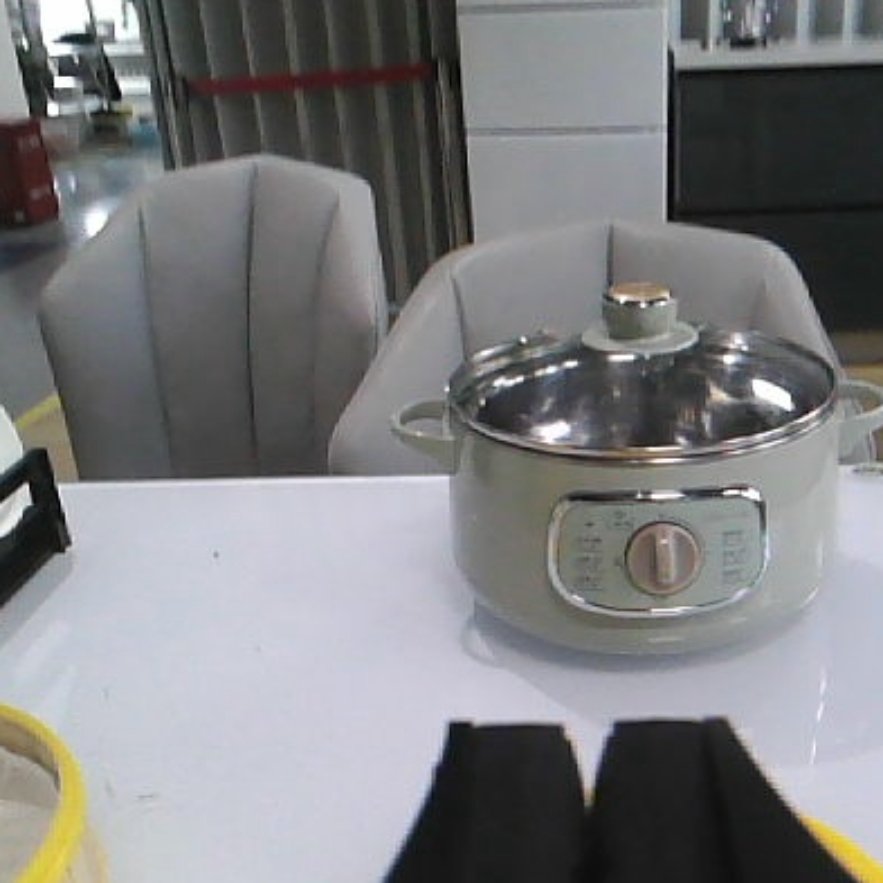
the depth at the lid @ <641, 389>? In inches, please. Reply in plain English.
The range from the camera to the lid @ <641, 389> is 25.1 in.
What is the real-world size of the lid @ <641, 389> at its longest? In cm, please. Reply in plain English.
The physical length of the lid @ <641, 389> comes to roughly 23.7 cm.
